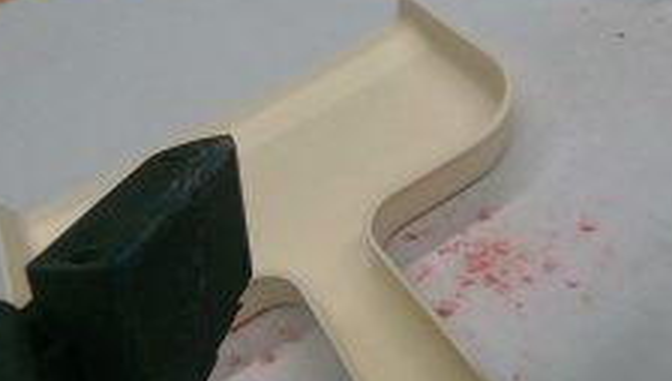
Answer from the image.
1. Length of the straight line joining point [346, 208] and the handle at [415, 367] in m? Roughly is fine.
Approx. 0.07 m
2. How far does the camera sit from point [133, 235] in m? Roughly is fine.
Approx. 0.08 m
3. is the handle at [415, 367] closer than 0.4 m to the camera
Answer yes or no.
Yes
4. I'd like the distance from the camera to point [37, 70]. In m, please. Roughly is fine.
Approx. 0.35 m
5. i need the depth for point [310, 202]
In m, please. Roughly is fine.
Approx. 0.23 m
